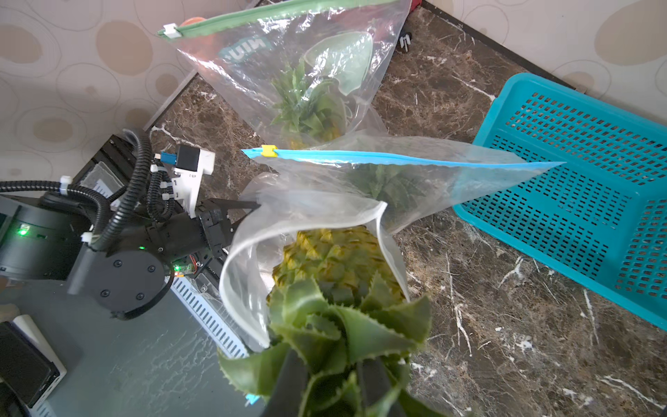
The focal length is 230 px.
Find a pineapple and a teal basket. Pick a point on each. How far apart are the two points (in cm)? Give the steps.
Pineapple: at (311, 115), depth: about 33.8 cm
Teal basket: at (584, 218), depth: about 44.1 cm
Gap in the image plane: about 52.9 cm
Depth gap = 44.1 - 33.8 = 10.3 cm
Distance = sqrt(gap in the image plane^2 + depth gap^2) = sqrt(52.9^2 + 10.3^2) = 53.9 cm
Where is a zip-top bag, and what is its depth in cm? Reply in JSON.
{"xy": [293, 59], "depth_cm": 27.9}
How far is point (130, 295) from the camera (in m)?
0.234
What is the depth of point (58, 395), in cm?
49.3
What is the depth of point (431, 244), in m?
0.464
